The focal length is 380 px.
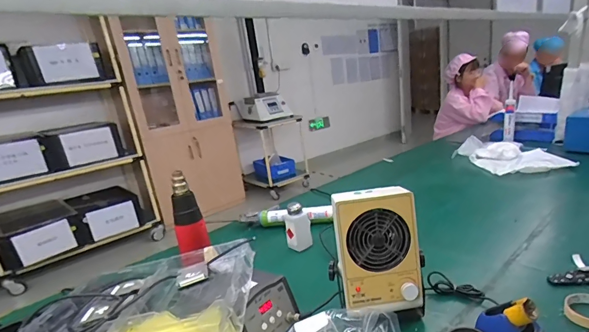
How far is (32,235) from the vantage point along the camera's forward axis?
2.323 m

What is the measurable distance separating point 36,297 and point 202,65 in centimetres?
178.0

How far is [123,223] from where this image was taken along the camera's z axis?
8.517ft

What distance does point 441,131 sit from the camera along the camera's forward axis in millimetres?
2427

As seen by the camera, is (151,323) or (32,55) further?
(32,55)

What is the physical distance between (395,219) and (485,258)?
366 millimetres

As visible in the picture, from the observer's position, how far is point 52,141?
2301 mm

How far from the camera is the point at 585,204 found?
98.4cm

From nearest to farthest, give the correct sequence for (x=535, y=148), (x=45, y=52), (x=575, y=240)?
(x=575, y=240) < (x=535, y=148) < (x=45, y=52)

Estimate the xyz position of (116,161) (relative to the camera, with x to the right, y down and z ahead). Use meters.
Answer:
(-1.121, -0.015, 2.597)

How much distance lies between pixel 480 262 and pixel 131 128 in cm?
237.1

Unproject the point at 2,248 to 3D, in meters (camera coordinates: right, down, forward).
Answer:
(-1.608, 0.472, 2.302)

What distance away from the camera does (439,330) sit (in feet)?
2.047

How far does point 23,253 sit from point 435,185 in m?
2.301

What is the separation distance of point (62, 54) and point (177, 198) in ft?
5.816

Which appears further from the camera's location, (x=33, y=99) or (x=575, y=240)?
(x=33, y=99)

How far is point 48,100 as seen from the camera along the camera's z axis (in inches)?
96.82

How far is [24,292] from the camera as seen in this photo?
2.340m

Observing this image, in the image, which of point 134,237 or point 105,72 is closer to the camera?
point 105,72

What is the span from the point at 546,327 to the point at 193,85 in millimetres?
2657

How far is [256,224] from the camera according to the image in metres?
1.170

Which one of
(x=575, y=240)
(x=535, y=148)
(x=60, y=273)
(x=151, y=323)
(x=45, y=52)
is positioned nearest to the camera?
(x=151, y=323)

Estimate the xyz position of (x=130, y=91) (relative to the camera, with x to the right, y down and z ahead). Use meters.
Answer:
(-0.996, -0.448, 2.544)
